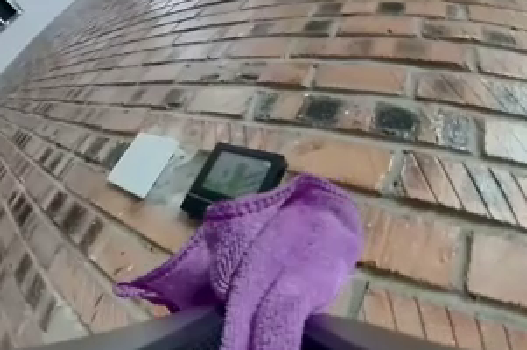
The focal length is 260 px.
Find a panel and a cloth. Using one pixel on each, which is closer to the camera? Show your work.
Panel: at (230, 179), depth ≈ 26.6 cm
Cloth: at (263, 294), depth ≈ 8.9 cm
Compare the depths: 8.9 < 26.6
Closer: cloth
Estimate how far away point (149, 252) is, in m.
0.269
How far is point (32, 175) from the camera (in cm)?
50.4
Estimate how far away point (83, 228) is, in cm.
33.5
